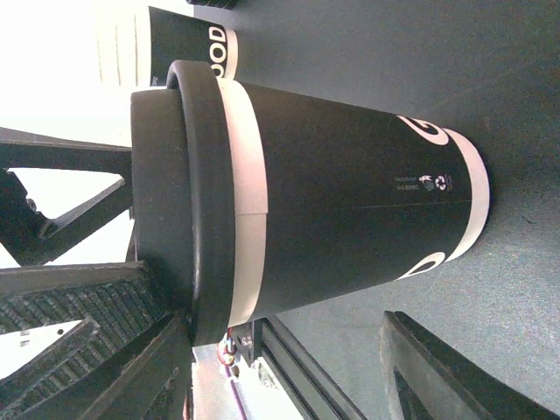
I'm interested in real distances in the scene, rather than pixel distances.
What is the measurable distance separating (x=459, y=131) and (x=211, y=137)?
109 millimetres

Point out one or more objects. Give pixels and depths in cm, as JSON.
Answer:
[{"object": "cup", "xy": [350, 200], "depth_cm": 9.3}]

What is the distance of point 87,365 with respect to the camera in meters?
0.082

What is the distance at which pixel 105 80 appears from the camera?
0.345 metres

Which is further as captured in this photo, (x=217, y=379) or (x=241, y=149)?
(x=217, y=379)

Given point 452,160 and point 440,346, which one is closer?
point 440,346

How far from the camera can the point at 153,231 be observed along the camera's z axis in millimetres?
77

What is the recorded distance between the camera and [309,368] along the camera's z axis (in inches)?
10.44

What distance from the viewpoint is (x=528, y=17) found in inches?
4.46

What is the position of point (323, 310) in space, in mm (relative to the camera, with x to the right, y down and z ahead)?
(34, 71, 246)

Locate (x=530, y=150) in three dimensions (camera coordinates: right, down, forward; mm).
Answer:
(86, -21, 115)

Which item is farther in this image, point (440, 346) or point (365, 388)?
point (365, 388)

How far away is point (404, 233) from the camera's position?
105mm

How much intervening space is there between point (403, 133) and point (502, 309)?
3.03 inches

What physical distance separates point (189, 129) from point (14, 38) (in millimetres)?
685

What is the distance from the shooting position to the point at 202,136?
0.255 feet

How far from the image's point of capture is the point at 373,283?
0.382 feet

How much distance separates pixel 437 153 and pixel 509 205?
3.6cm
